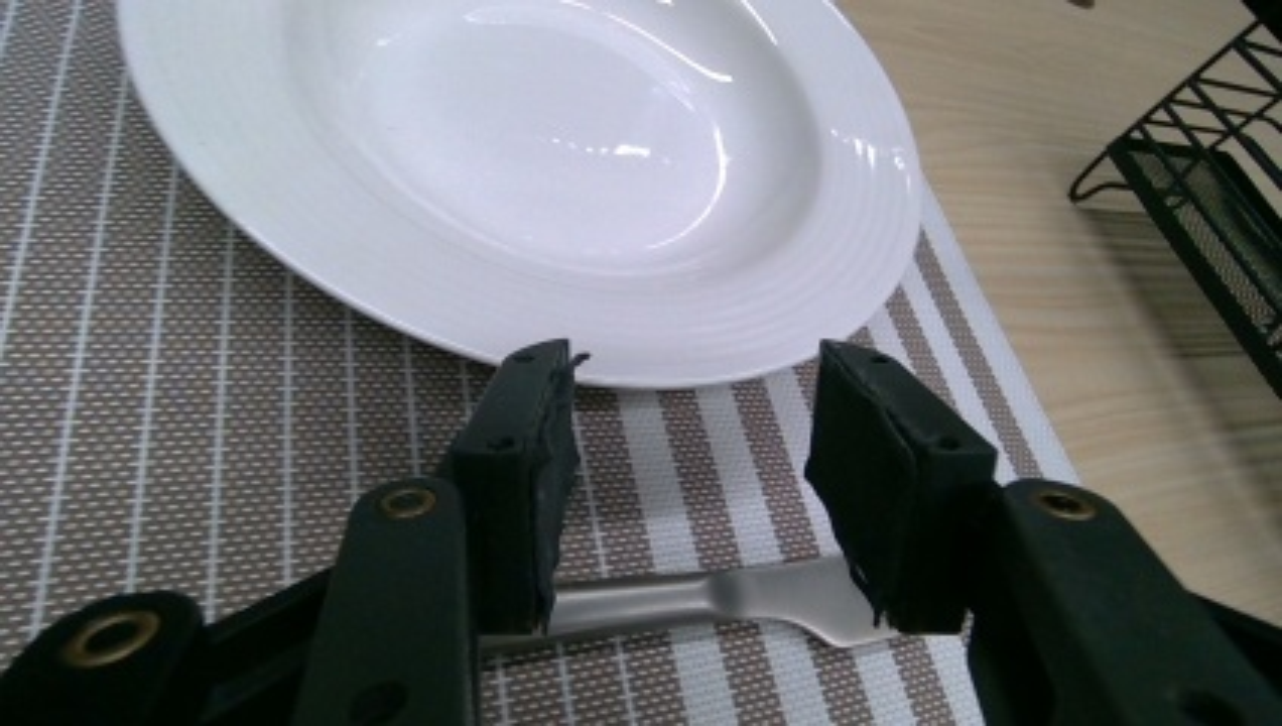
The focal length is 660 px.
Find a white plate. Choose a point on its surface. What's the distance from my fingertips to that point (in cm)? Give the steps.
Where the fingertips would meet: pixel (697, 407), depth ≈ 11.4 cm
White plate: pixel (612, 173), depth ≈ 20.1 cm
Ahead = object depth - fingertip depth = 20.1 - 11.4 = 8.7 cm
Right of the fingertips ≈ -1.9 cm
Down from the fingertips ≈ -6.5 cm
Total distance = √(ahead² + right² + down²) = √(8.7² + (-1.9)² + (-6.5)²) = 11.0 cm
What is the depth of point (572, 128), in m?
0.205
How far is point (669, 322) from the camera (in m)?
0.149
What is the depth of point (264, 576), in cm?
12.6
